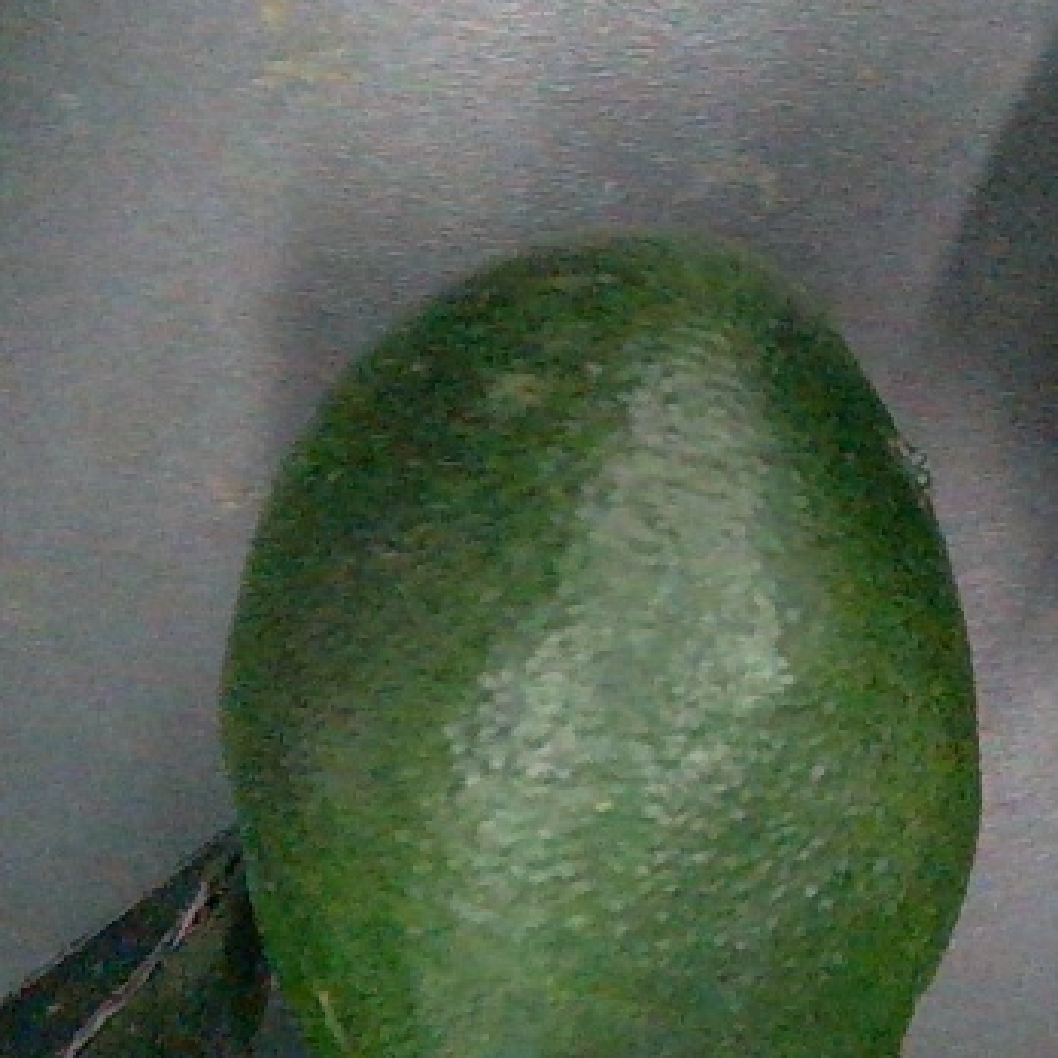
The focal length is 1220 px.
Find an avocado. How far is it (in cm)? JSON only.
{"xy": [600, 694], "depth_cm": 7.1}
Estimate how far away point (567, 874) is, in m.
0.07
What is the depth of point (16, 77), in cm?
10.5
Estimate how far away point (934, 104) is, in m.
0.10
